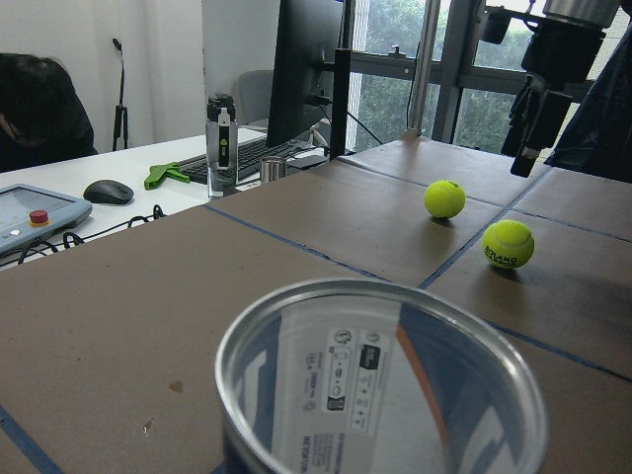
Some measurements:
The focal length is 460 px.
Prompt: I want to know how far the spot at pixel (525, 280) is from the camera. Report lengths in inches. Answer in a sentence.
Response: The spot at pixel (525, 280) has a depth from the camera of 24.1 inches.

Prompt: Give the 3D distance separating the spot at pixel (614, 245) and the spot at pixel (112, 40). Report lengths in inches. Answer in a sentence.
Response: In the real scene, the spot at pixel (614, 245) and the spot at pixel (112, 40) are separated by 101.6 inches, point to point.

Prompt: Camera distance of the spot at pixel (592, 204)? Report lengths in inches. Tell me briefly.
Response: The spot at pixel (592, 204) sits 35.9 inches from the camera.

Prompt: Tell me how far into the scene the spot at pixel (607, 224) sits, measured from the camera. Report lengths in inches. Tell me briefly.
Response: The spot at pixel (607, 224) sits 32.4 inches from the camera.

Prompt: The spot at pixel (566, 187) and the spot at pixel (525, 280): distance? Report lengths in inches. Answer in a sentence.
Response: distance from the spot at pixel (566, 187) to the spot at pixel (525, 280) is roughly 20.0 inches

